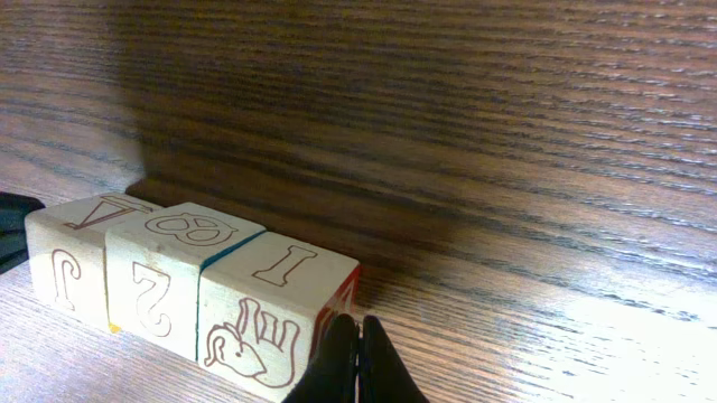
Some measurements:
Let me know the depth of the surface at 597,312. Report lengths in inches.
3.3 in
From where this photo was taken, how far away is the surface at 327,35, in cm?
9.0 cm
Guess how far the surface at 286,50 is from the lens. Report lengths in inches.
3.7 in
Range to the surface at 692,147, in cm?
7.1 cm
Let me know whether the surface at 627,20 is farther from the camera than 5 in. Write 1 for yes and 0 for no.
0
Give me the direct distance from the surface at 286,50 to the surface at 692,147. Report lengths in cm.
9.3 cm
